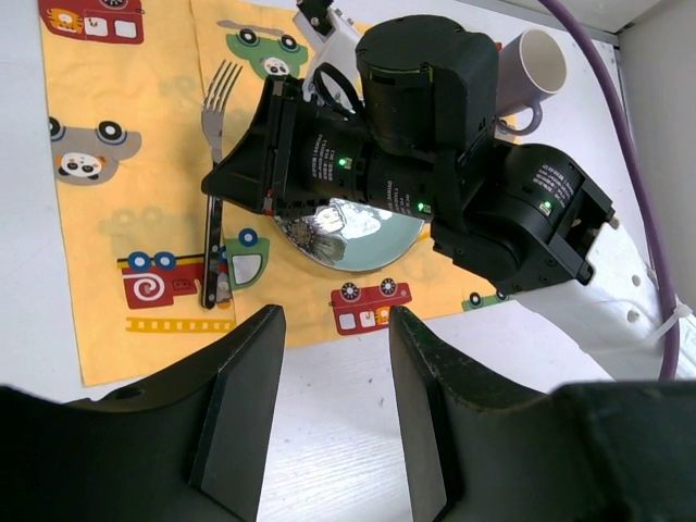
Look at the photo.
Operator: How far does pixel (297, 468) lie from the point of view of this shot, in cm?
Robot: 41.3cm
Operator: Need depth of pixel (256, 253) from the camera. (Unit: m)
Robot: 0.418m
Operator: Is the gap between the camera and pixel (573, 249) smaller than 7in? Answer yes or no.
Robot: No
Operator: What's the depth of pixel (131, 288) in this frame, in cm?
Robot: 36.6cm
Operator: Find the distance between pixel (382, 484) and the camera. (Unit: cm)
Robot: 45.1cm
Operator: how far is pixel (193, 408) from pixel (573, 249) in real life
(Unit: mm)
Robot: 237mm
